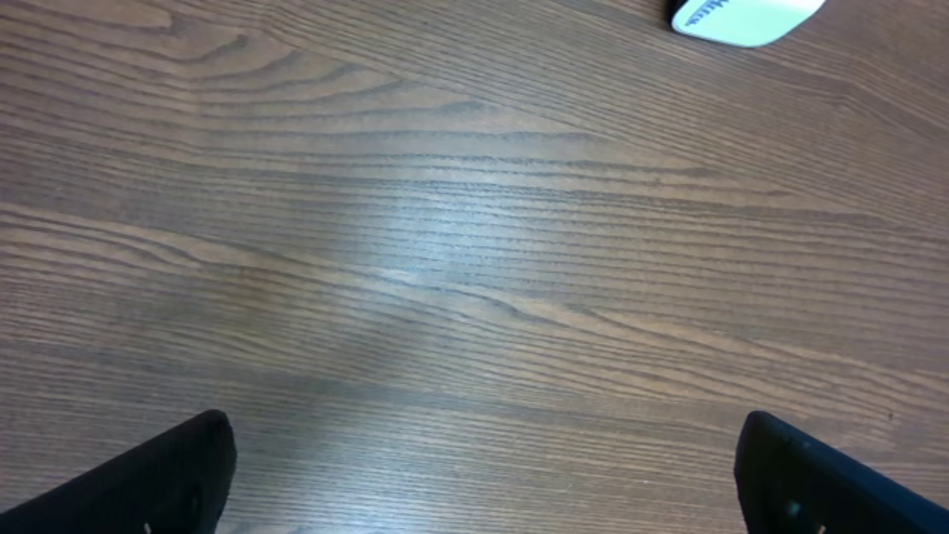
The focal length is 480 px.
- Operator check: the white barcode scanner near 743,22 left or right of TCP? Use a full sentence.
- The white barcode scanner near 743,22 is positioned to the gripper's right.
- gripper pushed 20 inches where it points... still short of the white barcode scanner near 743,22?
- Nope
